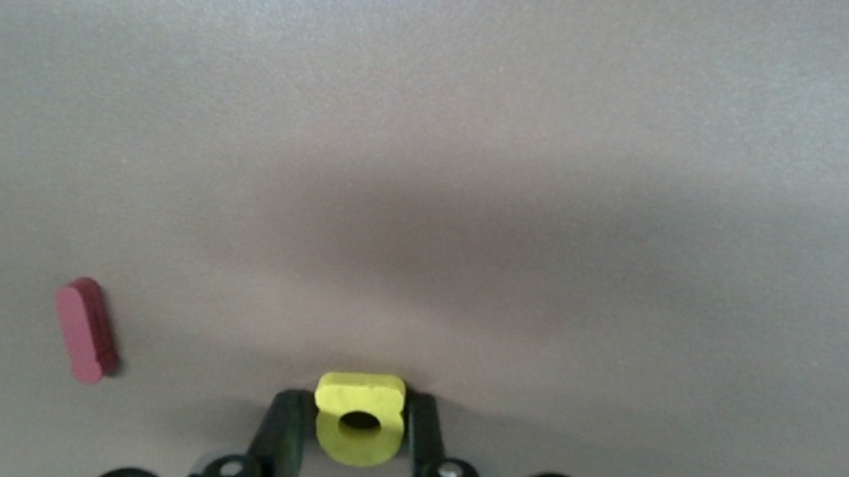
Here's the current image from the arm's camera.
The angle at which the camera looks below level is 75°.
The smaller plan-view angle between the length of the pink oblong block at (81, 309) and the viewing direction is 5°.
